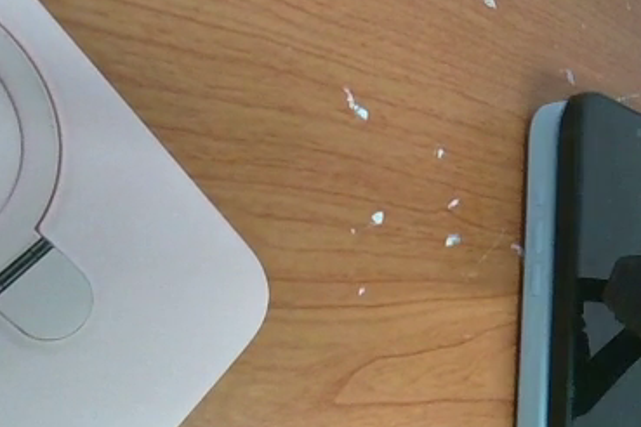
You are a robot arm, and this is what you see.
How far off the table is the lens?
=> Approx. 147 mm.
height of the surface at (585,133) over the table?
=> Approx. 22 mm.
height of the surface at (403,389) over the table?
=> Approx. 0 mm.
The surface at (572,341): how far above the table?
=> Approx. 20 mm.
